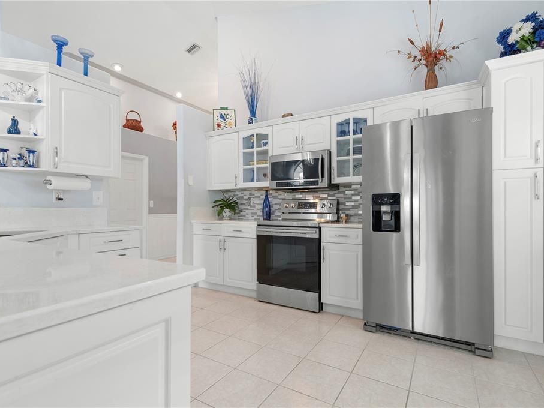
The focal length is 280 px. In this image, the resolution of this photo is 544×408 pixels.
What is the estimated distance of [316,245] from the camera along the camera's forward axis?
285 centimetres

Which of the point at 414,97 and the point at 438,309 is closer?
the point at 438,309

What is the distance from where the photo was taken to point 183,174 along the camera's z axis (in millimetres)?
3726

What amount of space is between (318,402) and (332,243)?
149 cm

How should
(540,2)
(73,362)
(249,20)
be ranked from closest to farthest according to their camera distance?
1. (73,362)
2. (540,2)
3. (249,20)

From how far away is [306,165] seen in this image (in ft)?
10.3

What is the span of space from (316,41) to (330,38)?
7.3 inches

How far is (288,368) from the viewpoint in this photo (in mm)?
1868

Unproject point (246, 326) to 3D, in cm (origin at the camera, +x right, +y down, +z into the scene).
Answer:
(-23, 109, 254)

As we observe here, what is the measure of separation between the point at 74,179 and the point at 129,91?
352 cm

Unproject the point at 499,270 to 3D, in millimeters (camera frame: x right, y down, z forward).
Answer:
(1661, 488, 2018)

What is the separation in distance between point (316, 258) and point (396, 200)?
99cm

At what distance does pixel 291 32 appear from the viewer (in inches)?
150

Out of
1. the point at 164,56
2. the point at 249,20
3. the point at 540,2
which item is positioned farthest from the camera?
the point at 164,56

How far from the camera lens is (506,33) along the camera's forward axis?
2190 millimetres

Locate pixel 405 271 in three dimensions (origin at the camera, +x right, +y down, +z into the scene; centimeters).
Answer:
(106, 53, 221)

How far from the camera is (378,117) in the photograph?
284cm

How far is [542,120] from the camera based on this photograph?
6.29 ft

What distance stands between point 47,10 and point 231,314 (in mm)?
4365

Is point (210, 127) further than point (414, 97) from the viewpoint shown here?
Yes

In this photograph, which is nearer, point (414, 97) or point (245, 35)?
point (414, 97)

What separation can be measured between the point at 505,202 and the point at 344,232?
49.9 inches

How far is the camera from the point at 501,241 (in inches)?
79.4
